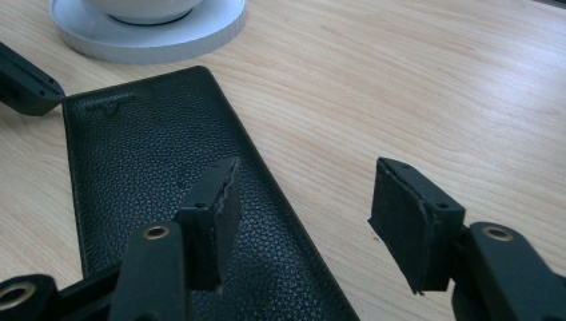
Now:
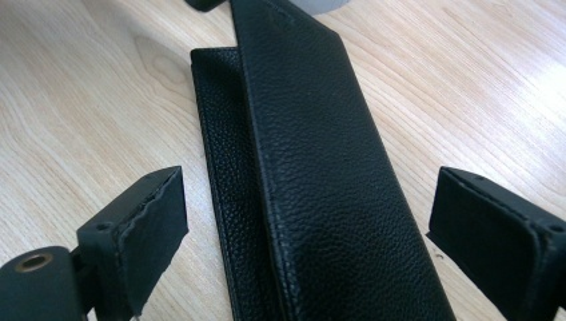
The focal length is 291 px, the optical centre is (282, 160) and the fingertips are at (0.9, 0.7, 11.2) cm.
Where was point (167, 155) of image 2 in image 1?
[45, 203]
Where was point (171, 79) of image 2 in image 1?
[54, 135]
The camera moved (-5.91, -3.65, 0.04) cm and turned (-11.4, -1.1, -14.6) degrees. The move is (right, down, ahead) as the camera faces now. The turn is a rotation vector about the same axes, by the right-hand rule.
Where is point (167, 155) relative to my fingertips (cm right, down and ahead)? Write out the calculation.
Match in image 1: (45, 203)
Lens distortion: small
Without the rotation = (45, 203) rotated by (11.4, 1.1, 14.6) degrees = (56, 85)
Parallax in x = 56 - 167 = -111 px
Pixels from centre = 56 - 282 = -226 px
Depth = (focal length × move right - pixels from centre × move ahead) / parallax = (291 × (-5.91) - (-226) × 0.04) / (-111) = (-1719.81 - (-9.04)) / (-111) = -1710.77 / (-111) = 15.4 cm
Right of the camera = (x - centre x) × depth / focal length = (167 - 282) × 15.4 / 291 = -6.1 cm
Down from the camera = (y - centre y) × depth / focal length = (155 - 160) × 15.4 / 291 = -0.3 cm
Offset = (right, down, depth) - fingertips = (-6.1, -0.3, 15.4) - (0.9, 0.7, 11.2) = (-7.0, -1.0, 4.2) cm
Is that point where the fingertips would close? no
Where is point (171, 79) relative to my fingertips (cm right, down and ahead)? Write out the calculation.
Match in image 1: (54, 135)
Lens distortion: small
Without the rotation = (54, 135) rotated by (11.4, 1.1, 14.6) degrees = (72, 17)
Parallax in x = 72 - 171 = -99 px
Pixels from centre = 72 - 282 = -210 px
Depth = (focal length × move right - pixels from centre × move ahead) / parallax = (291 × (-5.91) - (-210) × 0.04) / (-99) = (-1719.81 - (-8.4)) / (-99) = -1711.41 / (-99) = 17.3 cm
Right of the camera = (x - centre x) × depth / focal length = (171 - 282) × 17.3 / 291 = -6.6 cm
Down from the camera = (y - centre y) × depth / focal length = (79 - 160) × 17.3 / 291 = -4.8 cm
Offset = (right, down, depth) - fingertips = (-6.6, -4.8, 17.3) - (0.9, 0.7, 11.2) = (-7.5, -5.5, 6.1) cm
Is that point where the fingertips would close? no
